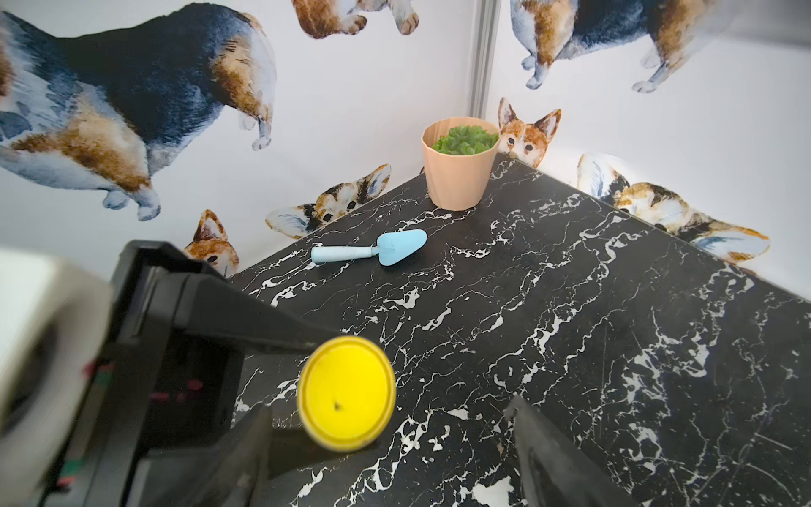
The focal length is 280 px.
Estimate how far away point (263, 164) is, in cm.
47.9
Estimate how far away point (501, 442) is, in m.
0.311
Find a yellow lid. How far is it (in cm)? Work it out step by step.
Location: (347, 391)
Opposite edges: (297, 393), (395, 393)
Size in pixels = 395 − 297 = 98 px
Physical size ≈ 3.3 cm
Distance from the camera = focal length × physical size ÷ size in pixels = 280 × 3.3 ÷ 98 = 9.4 cm
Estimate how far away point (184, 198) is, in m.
0.438
